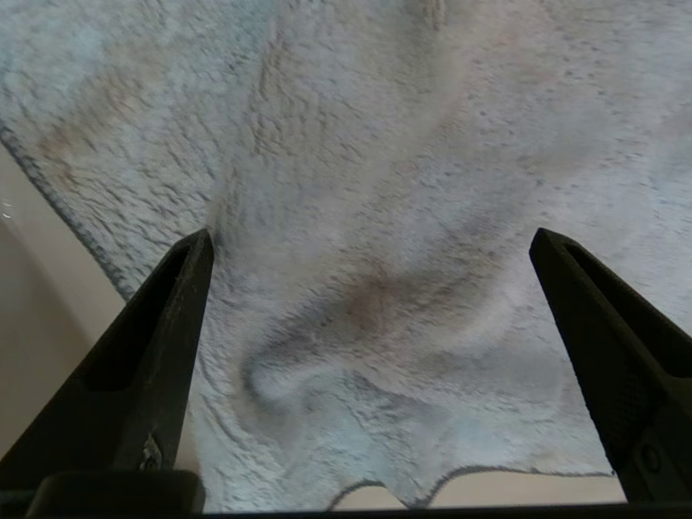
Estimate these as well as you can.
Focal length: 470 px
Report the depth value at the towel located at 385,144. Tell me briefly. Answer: From where the picture was taken, the towel located at 385,144 is about 13.2cm away.
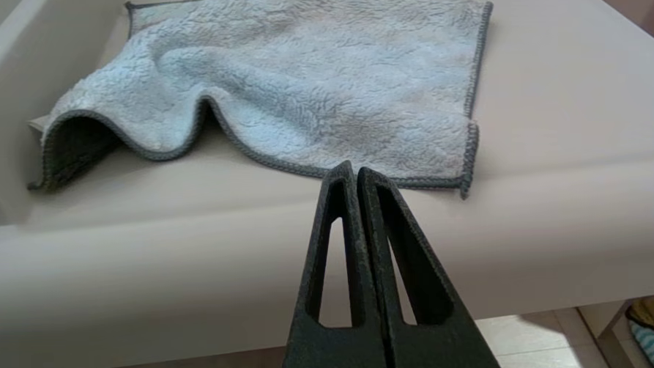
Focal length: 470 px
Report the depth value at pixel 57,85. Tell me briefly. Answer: From where the picture was taken, pixel 57,85 is about 27.0cm away.
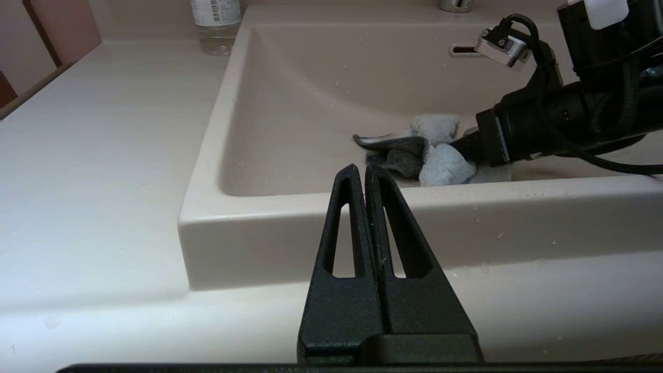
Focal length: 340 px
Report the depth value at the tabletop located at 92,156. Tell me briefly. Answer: From where the picture was taken, the tabletop located at 92,156 is about 29.6cm away.
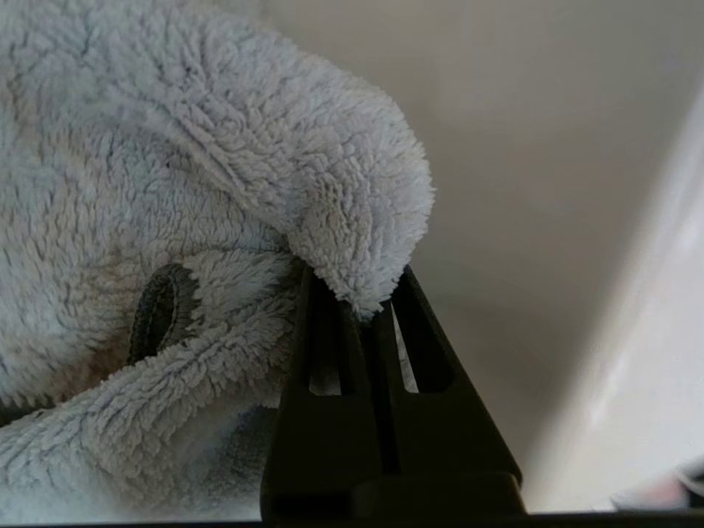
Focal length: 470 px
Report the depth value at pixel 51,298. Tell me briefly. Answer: From where the picture was taken, pixel 51,298 is about 12.3cm away.
